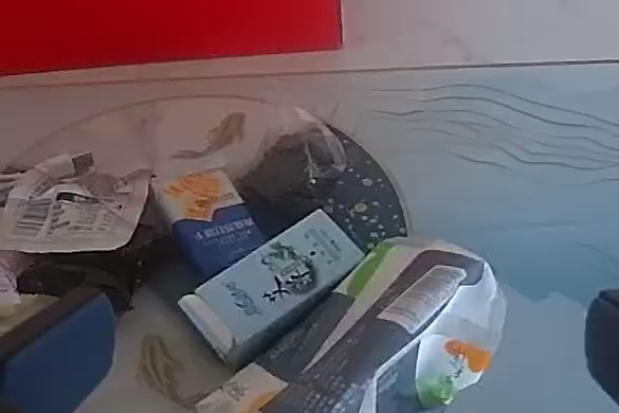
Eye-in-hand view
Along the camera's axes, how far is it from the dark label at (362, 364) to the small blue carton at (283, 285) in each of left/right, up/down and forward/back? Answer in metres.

left by 0.032m; up by 0.011m; forward by 0.070m

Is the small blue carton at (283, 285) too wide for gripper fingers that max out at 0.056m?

nope

